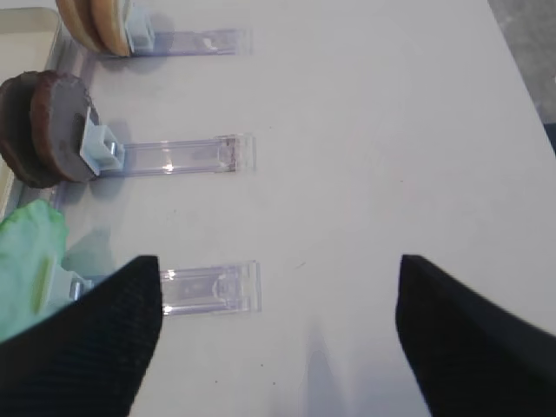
**Question:** Camera distance of point 181,226? I need it in cm.
**Answer:** approximately 35.6 centimetres

**Question:** Camera distance of point 323,163? I need it in cm.
**Answer:** approximately 38.5 centimetres

**Question:** Camera distance of point 411,199? I need it in cm.
**Answer:** approximately 36.5 centimetres

